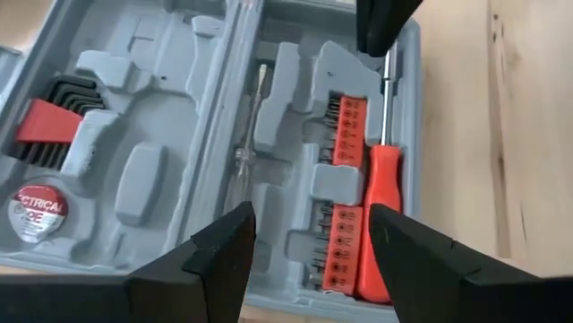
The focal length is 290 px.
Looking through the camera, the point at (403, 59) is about 20 centimetres away.
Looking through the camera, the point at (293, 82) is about 19 centimetres away.
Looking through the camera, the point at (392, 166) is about 17 centimetres away.
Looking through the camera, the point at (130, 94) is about 20 centimetres away.
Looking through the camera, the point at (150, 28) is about 22 centimetres away.
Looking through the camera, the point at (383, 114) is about 19 centimetres away.
